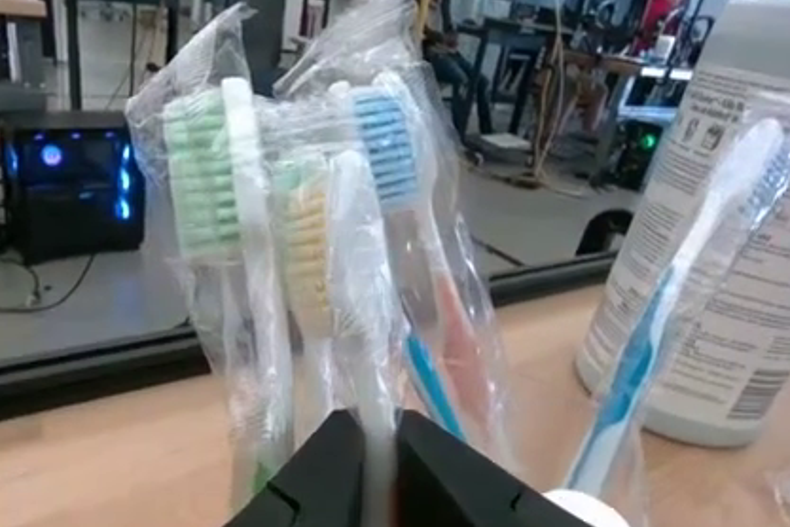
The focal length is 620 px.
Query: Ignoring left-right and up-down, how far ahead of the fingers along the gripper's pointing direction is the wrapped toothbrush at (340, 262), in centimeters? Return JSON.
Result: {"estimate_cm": 0.9}
